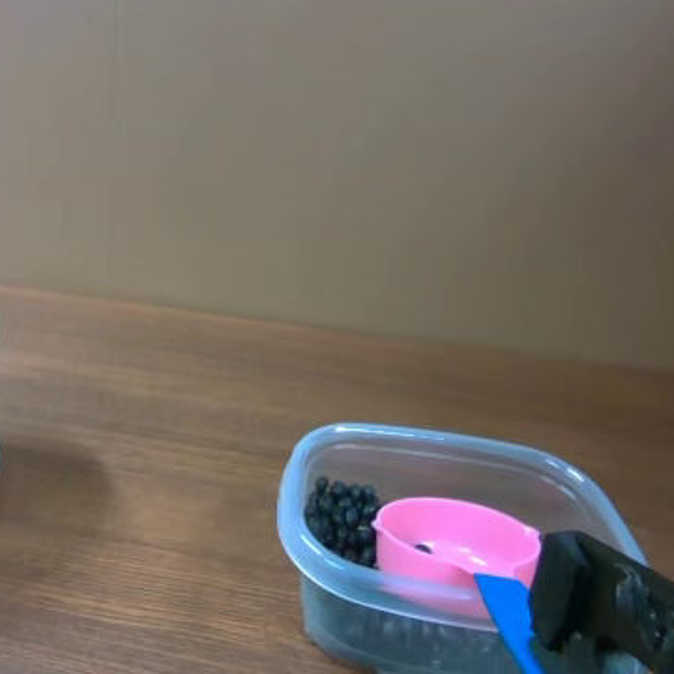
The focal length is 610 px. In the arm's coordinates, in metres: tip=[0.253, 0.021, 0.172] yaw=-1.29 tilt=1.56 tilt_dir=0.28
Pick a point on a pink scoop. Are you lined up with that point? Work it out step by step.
Pink scoop: at (461, 545)
Spot straight below the gripper: below the image
Gap right in the image ~ 0.118 m
Gap up in the image ~ 0.164 m
Image right, in the arm's axes = (cos(yaw), sin(yaw)) = (cos(-1.29), sin(-1.29)) = (0.277, -0.961)
Image up, in the arm's axes = (-sin(yaw), cos(yaw)) = (0.961, 0.277)
Move = gap right * image right + gap up * image up = 0.118 * (0.277, -0.961) + 0.164 * (0.961, 0.277) = (0.190, -0.068) m
Goal = tip + move = (0.253, 0.021) + (0.190, -0.068) = (0.443, -0.047) m
Distance to move = sqrt(0.190**2 + (-0.068)**2) = 0.202 m
Lined up (within 0.02 m)? 0.202 >= 0.02, so no
